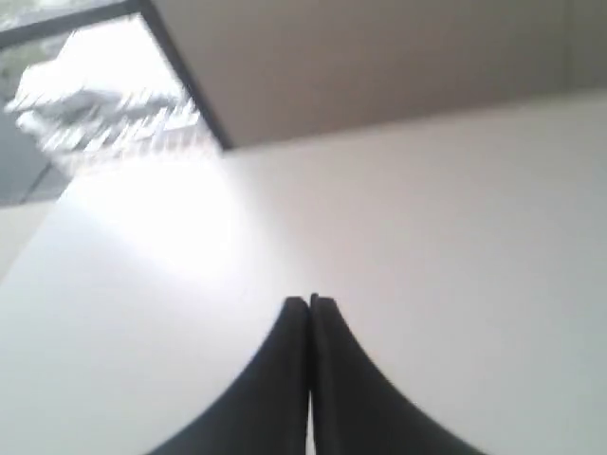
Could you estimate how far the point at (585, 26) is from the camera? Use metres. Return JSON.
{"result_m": 0.672}
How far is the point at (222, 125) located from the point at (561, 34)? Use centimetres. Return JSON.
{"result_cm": 56.5}
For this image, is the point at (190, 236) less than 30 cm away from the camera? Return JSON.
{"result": false}
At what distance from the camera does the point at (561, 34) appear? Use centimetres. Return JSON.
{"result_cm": 68.4}
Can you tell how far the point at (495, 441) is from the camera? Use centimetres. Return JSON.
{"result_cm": 31.8}
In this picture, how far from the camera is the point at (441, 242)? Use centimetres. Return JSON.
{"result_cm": 47.7}
